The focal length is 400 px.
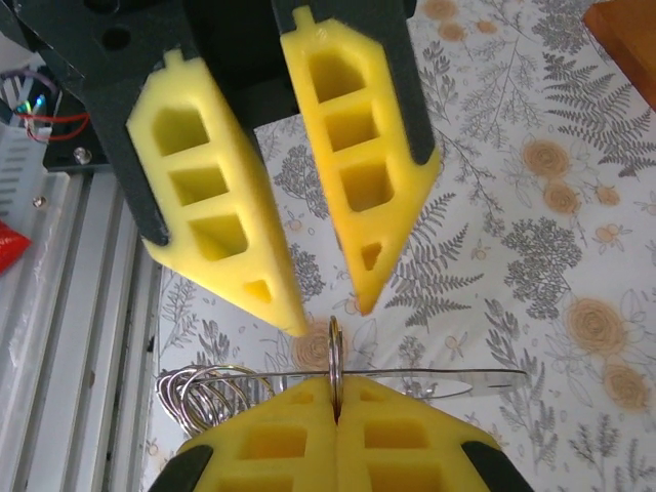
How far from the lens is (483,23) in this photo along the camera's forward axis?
0.42 metres

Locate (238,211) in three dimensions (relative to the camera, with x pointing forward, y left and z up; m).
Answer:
(0.085, 0.020, 0.007)

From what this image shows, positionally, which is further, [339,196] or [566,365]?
[566,365]

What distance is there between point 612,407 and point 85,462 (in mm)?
336

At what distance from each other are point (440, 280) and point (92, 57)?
0.845 ft

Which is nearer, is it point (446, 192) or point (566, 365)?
point (566, 365)

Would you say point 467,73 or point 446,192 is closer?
point 446,192

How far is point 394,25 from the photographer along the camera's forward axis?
3.20 inches

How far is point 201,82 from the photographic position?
3.21 inches

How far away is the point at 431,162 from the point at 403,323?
0.692ft

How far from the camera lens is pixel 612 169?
1.114 feet

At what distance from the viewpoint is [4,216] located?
31.8cm

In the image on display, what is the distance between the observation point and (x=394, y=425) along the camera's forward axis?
0.07 m

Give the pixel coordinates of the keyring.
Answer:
[335,332]

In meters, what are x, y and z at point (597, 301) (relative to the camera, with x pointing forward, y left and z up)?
(0.288, -0.193, -0.041)

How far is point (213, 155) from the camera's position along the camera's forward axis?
0.08 metres

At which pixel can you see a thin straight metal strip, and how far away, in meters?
(441,374), 0.266 meters

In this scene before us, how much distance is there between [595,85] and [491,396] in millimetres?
320

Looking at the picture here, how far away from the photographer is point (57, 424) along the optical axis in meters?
0.25
